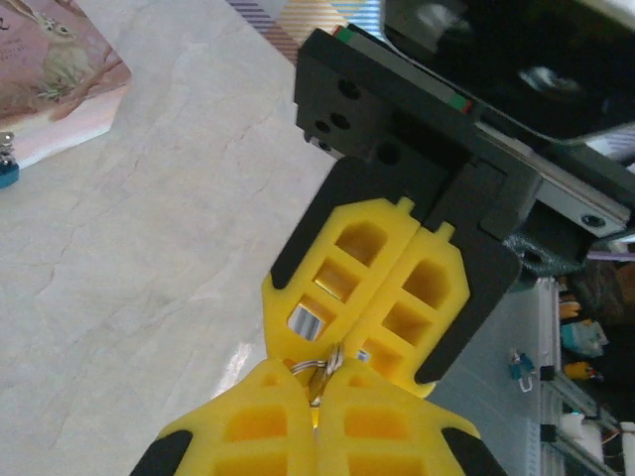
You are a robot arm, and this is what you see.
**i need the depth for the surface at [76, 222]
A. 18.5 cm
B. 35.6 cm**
B.

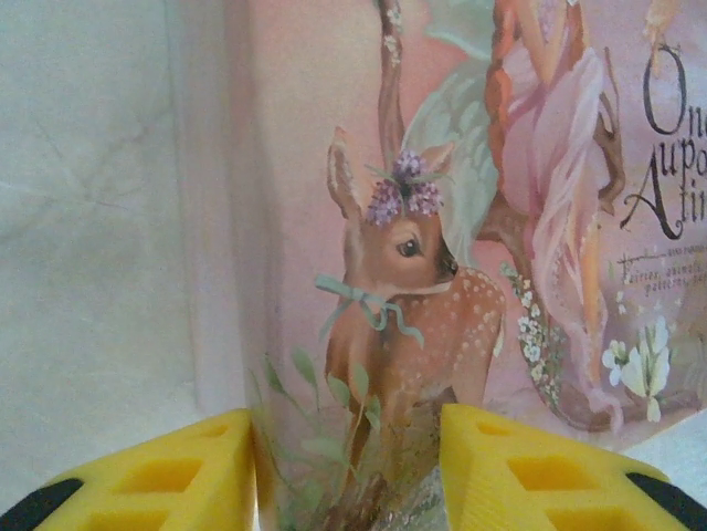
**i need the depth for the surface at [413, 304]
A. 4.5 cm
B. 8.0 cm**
B.

